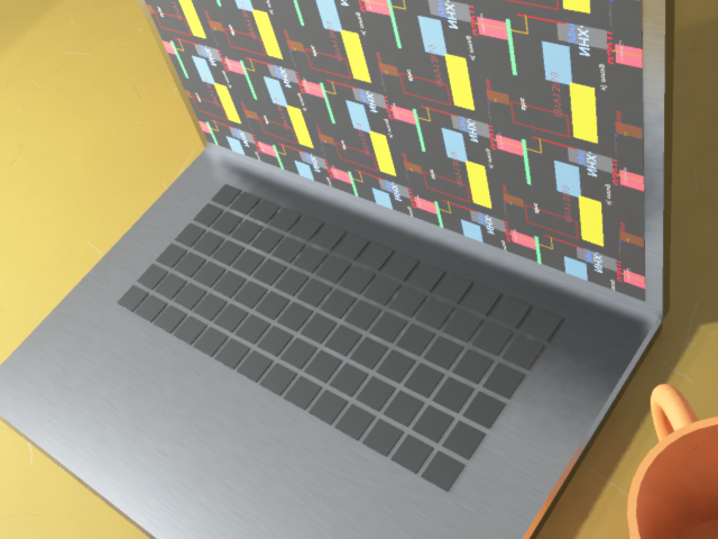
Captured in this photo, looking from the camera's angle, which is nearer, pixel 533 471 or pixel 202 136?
pixel 533 471

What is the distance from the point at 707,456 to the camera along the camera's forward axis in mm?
345

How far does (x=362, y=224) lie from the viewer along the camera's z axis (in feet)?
1.82

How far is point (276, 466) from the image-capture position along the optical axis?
0.47 meters

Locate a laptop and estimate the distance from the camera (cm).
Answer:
(371, 272), 52.9 cm

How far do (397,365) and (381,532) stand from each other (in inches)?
3.65

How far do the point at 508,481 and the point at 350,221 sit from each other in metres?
0.20

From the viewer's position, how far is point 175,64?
0.59 meters

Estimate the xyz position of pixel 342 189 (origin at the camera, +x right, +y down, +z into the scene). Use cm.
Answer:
(-1.0, -5.1, 56.5)

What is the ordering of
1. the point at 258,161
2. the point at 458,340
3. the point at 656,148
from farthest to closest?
1. the point at 258,161
2. the point at 458,340
3. the point at 656,148

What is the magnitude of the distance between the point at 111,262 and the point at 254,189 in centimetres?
10.8

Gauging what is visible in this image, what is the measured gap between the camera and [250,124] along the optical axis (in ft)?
1.91

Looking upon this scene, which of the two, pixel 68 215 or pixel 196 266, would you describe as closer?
pixel 196 266

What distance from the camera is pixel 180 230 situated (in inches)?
23.73

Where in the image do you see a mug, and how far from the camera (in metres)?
(677, 474), 0.348 metres

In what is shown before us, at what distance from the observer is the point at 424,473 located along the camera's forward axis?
437mm

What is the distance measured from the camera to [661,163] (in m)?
0.38

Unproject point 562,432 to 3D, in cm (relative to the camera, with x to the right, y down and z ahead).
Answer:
(9.8, 7.9, 43.0)

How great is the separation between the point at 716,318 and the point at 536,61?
0.17 meters
